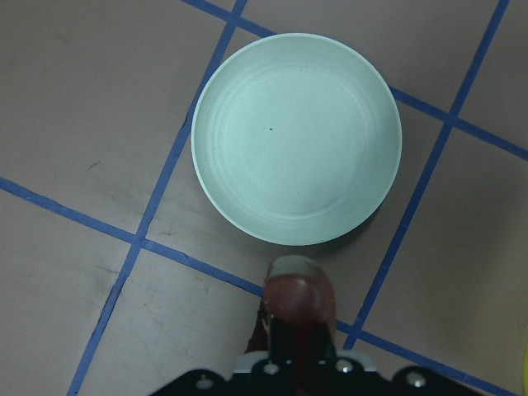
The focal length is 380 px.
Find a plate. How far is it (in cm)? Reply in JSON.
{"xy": [295, 132], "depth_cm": 38.0}
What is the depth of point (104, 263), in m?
0.38
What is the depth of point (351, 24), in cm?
37.9
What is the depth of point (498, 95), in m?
0.39
